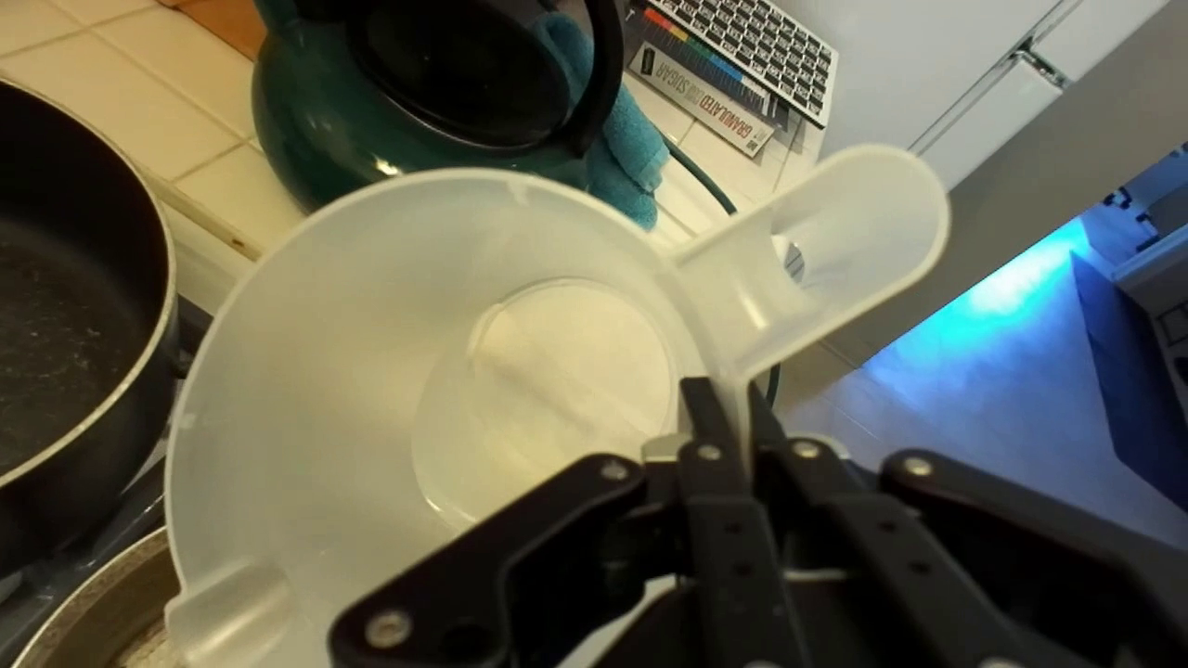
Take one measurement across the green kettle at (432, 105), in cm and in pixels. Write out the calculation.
Physical size ≈ 20.7 cm
Edges: (252, 105), (612, 105)
Size in pixels = 612 - 252 = 360 px
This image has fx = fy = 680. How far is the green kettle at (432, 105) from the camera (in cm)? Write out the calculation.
Depth = focal length × physical size / size in pixels = 680 × 20.7 / 360 = 39.1 cm
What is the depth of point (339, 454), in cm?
19.9
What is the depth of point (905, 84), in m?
0.934
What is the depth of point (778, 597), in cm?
8.2
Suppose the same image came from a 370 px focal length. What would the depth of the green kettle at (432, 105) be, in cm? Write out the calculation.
Depth = focal length × physical size / size in pixels = 370 × 20.7 / 360 = 21.3 cm
